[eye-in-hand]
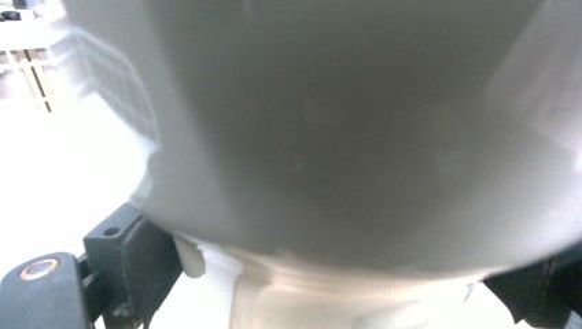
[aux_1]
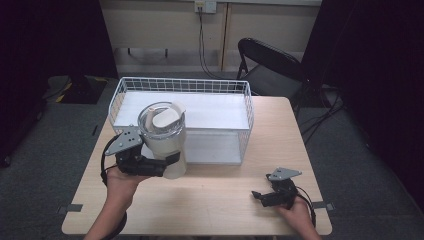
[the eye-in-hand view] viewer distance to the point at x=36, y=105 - 1.212 m
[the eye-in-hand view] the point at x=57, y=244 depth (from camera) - 0.373 m
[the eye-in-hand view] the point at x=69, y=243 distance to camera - 0.376 m
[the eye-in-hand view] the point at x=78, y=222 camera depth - 0.412 m
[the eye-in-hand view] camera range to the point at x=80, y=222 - 0.412 m
